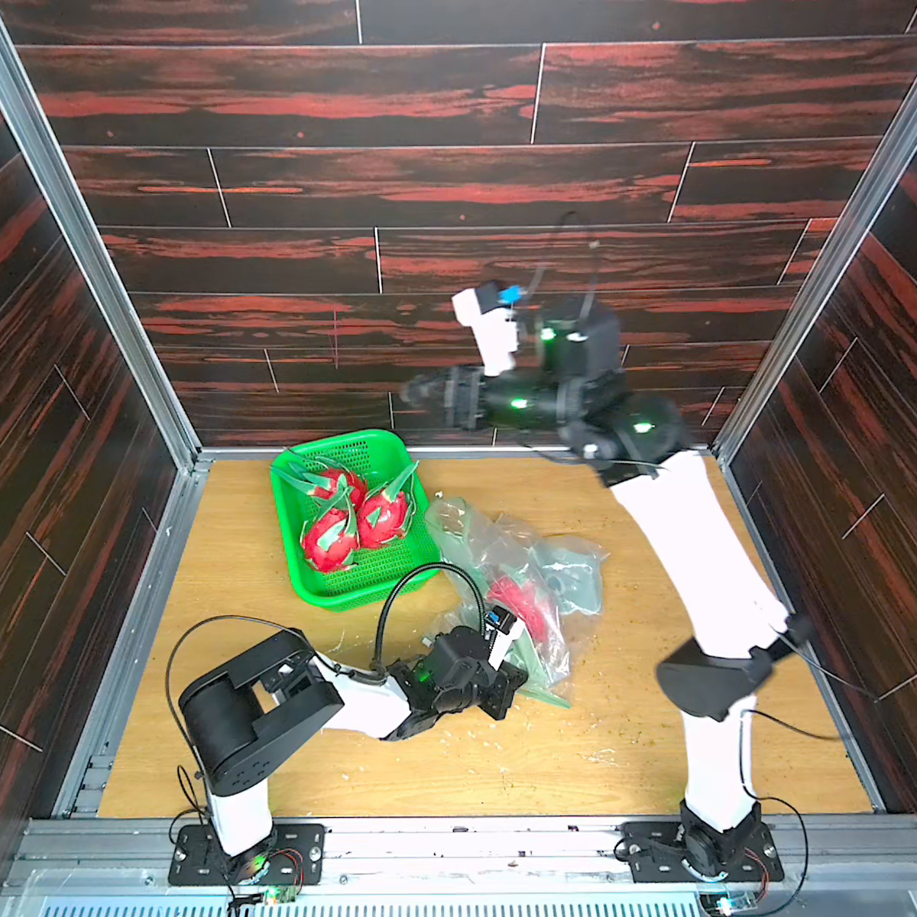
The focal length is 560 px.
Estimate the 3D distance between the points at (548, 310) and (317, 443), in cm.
70.9
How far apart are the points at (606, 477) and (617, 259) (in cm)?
56.8
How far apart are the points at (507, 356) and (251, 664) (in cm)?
40.0
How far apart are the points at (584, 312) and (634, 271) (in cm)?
57.0
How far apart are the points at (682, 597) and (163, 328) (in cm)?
96.7
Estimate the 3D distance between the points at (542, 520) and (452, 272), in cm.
50.8
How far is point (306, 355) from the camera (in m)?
1.065
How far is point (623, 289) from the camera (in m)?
0.933
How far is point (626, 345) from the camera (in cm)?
105.0
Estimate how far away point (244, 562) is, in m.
1.067
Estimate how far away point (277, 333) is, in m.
1.021
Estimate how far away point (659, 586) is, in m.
1.021
